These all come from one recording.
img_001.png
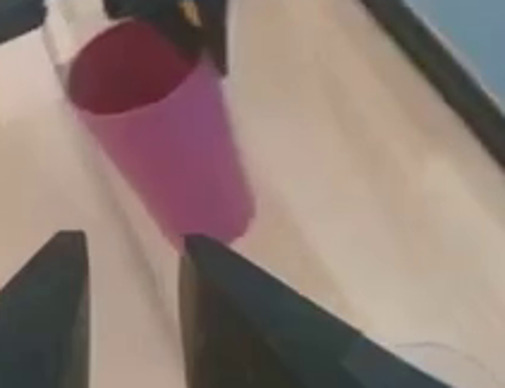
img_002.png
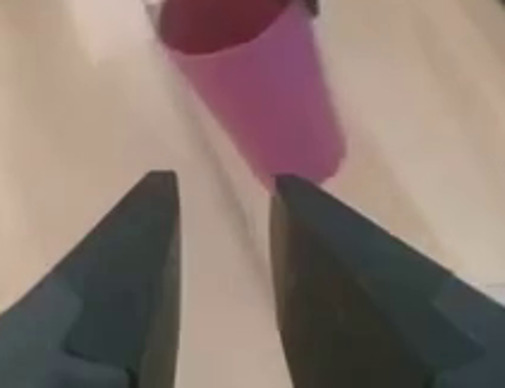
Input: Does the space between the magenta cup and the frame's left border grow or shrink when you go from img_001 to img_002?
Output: Grow.
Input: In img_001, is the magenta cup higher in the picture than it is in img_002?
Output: No.
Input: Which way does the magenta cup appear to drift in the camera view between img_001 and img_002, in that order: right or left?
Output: Right.
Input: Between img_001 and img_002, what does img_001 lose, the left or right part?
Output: Left.
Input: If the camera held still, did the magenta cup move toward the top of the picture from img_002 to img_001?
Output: No.
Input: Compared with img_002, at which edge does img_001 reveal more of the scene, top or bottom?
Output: Top.
